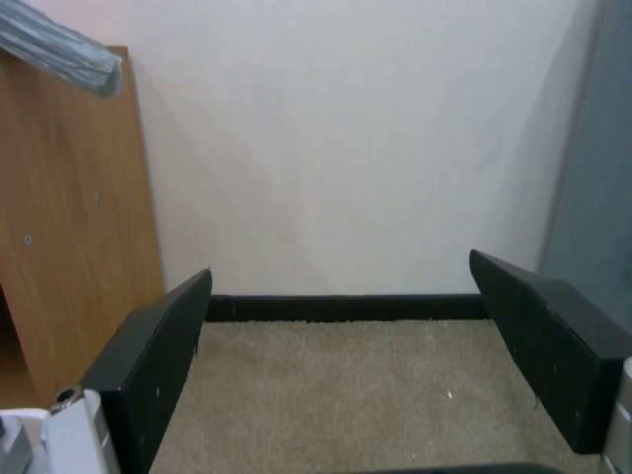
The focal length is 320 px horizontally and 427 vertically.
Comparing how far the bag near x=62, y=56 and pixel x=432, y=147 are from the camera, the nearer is the bag near x=62, y=56.
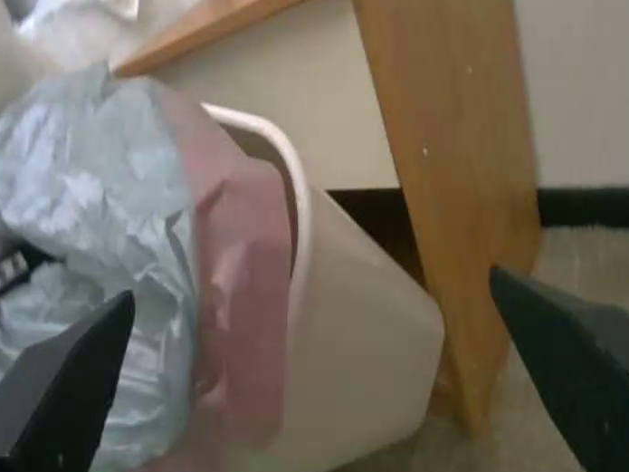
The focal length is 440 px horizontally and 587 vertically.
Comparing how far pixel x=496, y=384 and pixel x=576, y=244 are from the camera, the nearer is pixel x=496, y=384.
